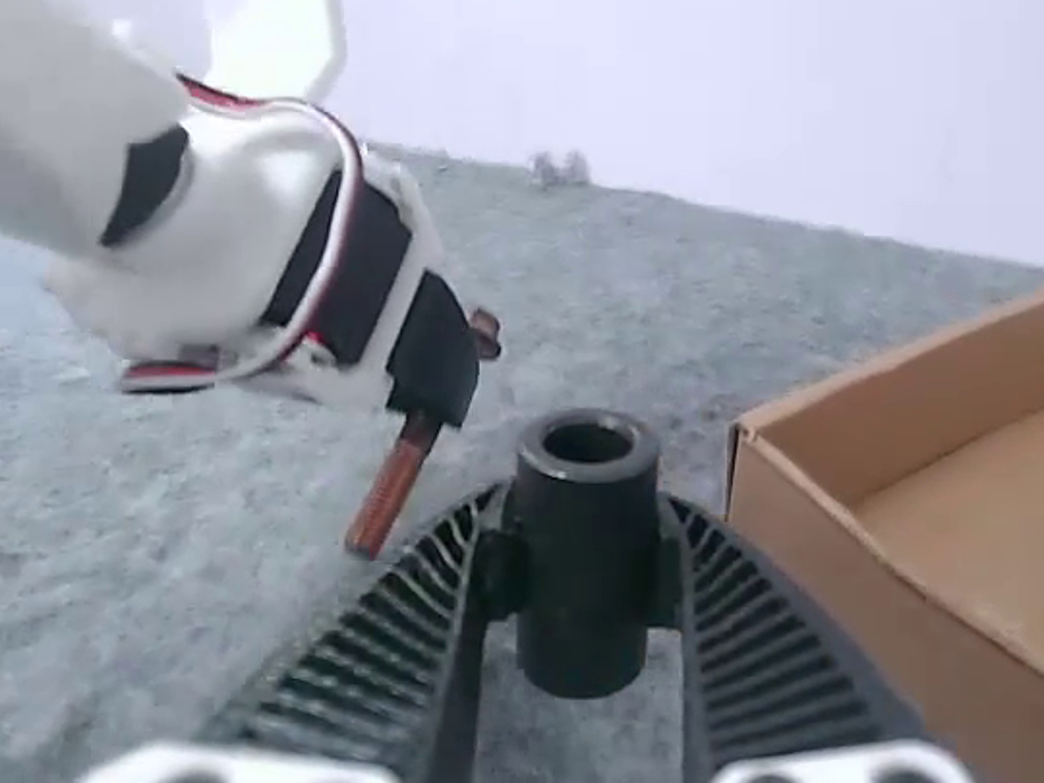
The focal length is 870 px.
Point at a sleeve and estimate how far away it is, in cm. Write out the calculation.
Location: (582, 563)
Edge pixels: (584, 408), (584, 698)
Span in pixels = 698 - 408 = 290 px
True span ≈ 3.8 cm
Depth = focal length × true span / span in pixels = 870 × 3.8 / 290 = 11.4 cm
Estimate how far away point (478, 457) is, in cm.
26.4
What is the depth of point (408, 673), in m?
0.084
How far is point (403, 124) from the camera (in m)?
0.600
